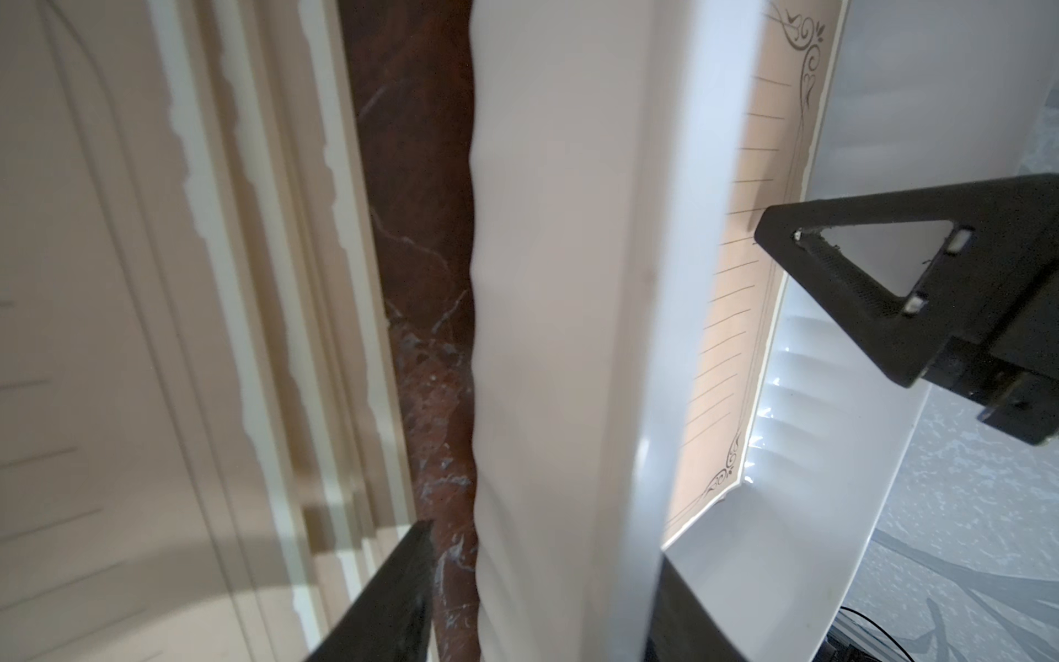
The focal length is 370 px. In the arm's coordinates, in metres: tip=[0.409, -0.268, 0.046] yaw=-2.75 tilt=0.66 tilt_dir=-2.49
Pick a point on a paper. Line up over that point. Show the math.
Paper: at (800, 31)
Spot straight below the gripper: (469, 472)
Error right in the picture ≈ 0.153 m
Error up in the picture ≈ 0.139 m
Picture right, in the arm's axes = (cos(yaw), sin(yaw)) = (cos(-2.75), sin(-2.75)) = (-0.924, -0.382)
Picture up, in the arm's axes = (-sin(yaw), cos(yaw)) = (0.382, -0.924)
Move = error right · picture right + error up · picture up = 0.153 · (-0.924, -0.382) + 0.139 · (0.382, -0.924) = (-0.088, -0.187) m
New position = tip + move = (0.409, -0.268) + (-0.088, -0.187) = (0.321, -0.455) m
Distance to move = √((-0.088)² + (-0.187)²) = 0.207 m
Lined up already (within 0.02 m)? 0.207 ≥ 0.02, so no
